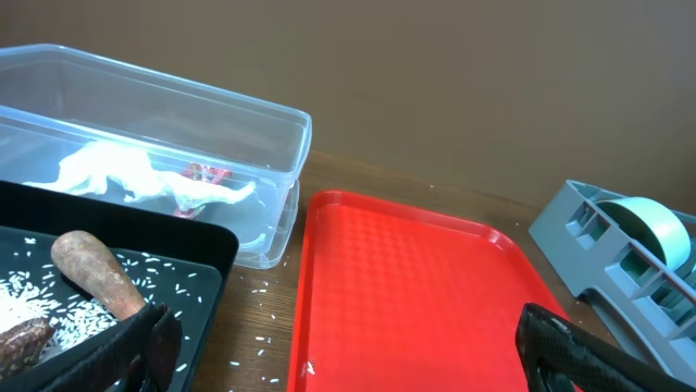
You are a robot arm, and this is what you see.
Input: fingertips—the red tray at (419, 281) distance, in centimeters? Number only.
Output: 31.0
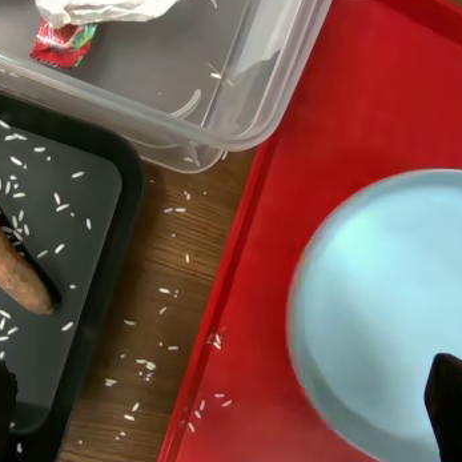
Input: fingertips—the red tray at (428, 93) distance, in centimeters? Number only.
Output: 27.8
